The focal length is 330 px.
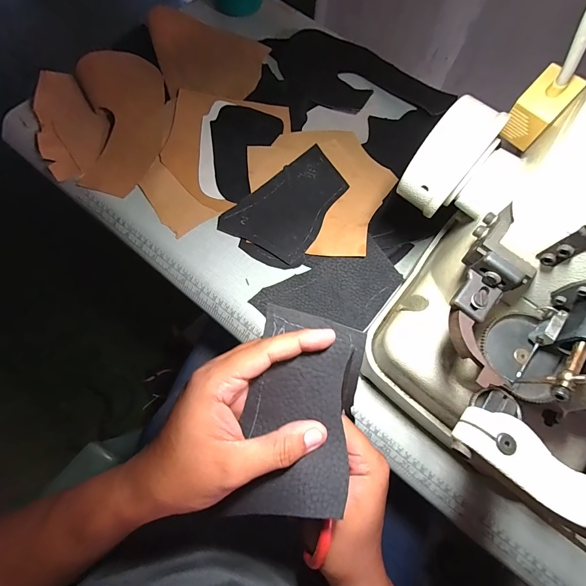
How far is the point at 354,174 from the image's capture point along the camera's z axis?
443 mm

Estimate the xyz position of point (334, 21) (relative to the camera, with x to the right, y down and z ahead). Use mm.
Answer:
(145, -941, 1141)

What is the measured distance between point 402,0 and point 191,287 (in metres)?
1.09

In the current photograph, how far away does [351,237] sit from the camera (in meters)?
0.41

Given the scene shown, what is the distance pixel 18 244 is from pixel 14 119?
0.18 metres

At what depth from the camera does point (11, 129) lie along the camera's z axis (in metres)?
0.47

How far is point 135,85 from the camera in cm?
45.4

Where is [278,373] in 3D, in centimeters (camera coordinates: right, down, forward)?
(-1.1, 6.1, 24.8)

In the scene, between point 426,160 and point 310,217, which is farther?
point 310,217

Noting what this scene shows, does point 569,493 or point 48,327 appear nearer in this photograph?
point 569,493

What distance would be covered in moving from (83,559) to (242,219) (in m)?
0.36

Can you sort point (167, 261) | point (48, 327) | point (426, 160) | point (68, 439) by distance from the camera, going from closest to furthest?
point (426, 160) < point (167, 261) < point (48, 327) < point (68, 439)

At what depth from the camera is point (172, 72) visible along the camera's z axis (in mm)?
470

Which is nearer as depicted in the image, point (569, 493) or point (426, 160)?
point (569, 493)

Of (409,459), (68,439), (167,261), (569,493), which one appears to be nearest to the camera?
(569,493)

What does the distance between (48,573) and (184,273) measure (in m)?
0.29

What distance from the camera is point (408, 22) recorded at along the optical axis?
0.98 meters

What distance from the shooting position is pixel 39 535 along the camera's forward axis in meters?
0.24

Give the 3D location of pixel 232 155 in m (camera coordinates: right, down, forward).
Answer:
(-0.082, -0.186, 0.444)

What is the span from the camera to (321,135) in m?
0.46

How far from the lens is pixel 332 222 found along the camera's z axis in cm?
42.1

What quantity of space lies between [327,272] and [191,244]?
176 mm

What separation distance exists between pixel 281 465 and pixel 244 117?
43.1cm
